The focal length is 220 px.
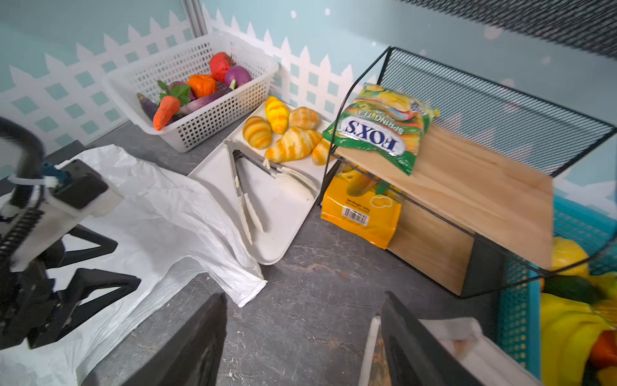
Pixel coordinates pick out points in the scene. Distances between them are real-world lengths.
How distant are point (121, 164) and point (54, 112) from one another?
270 millimetres

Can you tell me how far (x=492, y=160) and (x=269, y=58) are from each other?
0.530 m

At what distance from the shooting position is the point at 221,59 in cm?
60.9

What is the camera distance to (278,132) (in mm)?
555

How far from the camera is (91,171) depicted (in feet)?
0.687

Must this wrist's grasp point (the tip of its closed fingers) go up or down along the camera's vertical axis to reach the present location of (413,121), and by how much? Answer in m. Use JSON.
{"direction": "up", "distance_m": 0.136}

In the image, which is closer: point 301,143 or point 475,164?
point 475,164

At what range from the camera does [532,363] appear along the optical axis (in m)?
0.249

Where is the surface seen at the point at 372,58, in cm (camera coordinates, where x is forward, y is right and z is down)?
(44.6, 14.4, -24.4)

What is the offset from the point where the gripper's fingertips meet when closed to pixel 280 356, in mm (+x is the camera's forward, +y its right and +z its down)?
(230, -33, 192)

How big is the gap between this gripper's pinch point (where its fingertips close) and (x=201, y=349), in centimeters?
4.0

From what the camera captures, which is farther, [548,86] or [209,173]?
[209,173]

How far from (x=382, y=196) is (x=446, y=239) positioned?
16.6 centimetres

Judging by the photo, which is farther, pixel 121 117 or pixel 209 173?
pixel 121 117

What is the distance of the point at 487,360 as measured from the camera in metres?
0.151

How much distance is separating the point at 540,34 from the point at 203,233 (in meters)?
0.478

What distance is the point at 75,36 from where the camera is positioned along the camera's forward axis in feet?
1.569

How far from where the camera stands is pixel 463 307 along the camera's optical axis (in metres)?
0.373

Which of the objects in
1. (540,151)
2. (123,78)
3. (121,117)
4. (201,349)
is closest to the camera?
(201,349)

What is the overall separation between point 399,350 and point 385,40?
47.4cm

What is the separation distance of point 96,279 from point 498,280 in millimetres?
590

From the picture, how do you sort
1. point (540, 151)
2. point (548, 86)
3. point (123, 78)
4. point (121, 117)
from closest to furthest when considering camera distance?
point (548, 86) → point (540, 151) → point (123, 78) → point (121, 117)

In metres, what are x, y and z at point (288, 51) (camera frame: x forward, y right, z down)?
(0.555, -0.039, -0.321)

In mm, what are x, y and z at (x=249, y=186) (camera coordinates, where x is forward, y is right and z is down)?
(474, -118, 3)

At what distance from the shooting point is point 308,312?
1.170ft

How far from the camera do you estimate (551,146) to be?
36.1 cm

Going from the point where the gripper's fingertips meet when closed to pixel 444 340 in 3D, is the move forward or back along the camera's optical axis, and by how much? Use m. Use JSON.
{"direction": "forward", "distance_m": 0.086}
